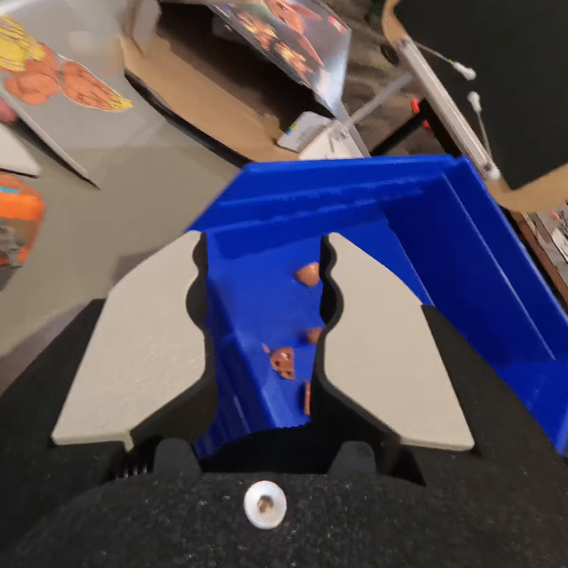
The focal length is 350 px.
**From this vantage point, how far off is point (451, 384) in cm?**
7.6 centimetres

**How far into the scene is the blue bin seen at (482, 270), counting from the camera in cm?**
36.0 centimetres

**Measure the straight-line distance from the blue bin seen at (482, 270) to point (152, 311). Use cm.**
35.6 centimetres

